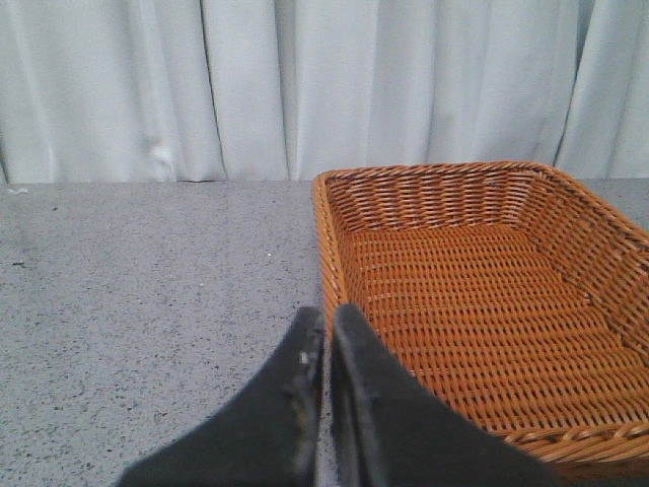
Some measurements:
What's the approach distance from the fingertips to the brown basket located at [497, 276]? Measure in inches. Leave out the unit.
11.1
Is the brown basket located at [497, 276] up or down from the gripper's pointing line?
down
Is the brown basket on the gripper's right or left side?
right
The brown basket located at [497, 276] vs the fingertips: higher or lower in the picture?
higher
